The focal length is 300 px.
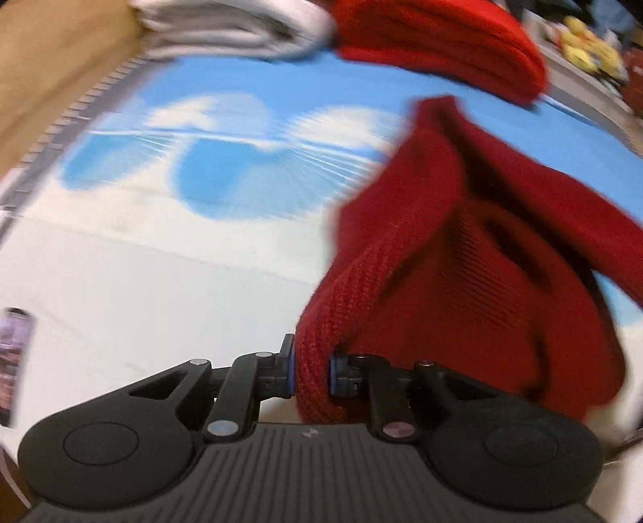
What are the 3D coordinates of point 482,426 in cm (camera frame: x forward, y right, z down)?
(5.5, 3.9, 3.7)

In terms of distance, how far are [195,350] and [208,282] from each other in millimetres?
76

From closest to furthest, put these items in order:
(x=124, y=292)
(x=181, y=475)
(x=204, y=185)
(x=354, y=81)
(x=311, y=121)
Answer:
(x=181, y=475)
(x=124, y=292)
(x=204, y=185)
(x=311, y=121)
(x=354, y=81)

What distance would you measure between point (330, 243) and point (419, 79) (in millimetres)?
551

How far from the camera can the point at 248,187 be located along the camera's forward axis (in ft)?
1.252

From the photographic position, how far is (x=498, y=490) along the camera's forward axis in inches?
1.40

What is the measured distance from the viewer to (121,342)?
0.273m

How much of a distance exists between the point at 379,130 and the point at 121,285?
0.447m

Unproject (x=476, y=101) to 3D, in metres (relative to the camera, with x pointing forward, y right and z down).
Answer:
(0.557, 0.389, -0.398)

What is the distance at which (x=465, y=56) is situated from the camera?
0.530 meters

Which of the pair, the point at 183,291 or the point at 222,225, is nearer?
the point at 183,291

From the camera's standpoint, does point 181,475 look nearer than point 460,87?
Yes

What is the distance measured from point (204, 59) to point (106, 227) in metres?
0.585

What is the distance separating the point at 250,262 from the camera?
324 mm

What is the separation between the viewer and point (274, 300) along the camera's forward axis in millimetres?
302

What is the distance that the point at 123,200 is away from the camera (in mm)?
375

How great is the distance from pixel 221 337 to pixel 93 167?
429mm

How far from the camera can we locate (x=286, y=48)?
58.5 centimetres

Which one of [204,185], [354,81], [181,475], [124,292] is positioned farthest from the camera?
[354,81]

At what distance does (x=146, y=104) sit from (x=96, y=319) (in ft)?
1.657

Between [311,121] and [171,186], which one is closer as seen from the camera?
[171,186]

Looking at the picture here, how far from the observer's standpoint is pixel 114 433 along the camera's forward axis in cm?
4.9

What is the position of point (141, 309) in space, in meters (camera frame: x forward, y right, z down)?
(0.293, -0.190, 0.044)
